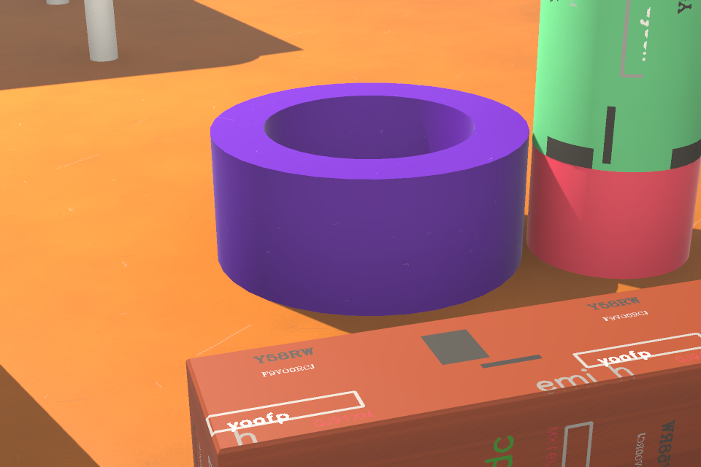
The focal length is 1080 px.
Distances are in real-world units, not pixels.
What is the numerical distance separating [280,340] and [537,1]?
0.566 metres

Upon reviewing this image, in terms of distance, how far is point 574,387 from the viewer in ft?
0.788

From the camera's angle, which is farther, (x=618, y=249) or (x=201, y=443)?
(x=618, y=249)

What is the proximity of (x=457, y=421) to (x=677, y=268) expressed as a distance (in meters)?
0.183

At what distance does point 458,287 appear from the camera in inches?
14.19

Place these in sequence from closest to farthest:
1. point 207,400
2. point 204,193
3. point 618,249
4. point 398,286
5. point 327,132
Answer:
point 207,400, point 398,286, point 618,249, point 327,132, point 204,193

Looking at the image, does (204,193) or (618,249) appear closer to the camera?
(618,249)

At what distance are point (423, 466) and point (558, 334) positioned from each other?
5.1 centimetres

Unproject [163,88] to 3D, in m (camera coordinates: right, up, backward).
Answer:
(-0.107, 0.083, -0.614)

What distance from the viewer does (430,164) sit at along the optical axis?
0.349 metres

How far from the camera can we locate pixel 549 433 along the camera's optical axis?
0.243 m

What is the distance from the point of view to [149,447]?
28.7 cm

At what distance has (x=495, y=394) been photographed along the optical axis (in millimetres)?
237

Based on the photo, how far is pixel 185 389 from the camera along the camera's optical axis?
12.37 inches

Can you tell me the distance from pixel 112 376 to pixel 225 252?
0.247ft

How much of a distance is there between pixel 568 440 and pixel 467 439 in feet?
0.084

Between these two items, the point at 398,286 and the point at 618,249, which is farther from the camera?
the point at 618,249

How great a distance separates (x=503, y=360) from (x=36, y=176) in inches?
11.64

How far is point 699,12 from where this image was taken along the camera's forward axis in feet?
1.141

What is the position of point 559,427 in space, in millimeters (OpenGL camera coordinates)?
(47, -44, -243)

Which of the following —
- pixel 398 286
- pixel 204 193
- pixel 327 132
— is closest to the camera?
pixel 398 286

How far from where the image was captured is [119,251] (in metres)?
0.405

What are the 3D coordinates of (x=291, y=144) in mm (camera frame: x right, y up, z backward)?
(-23, 34, -417)
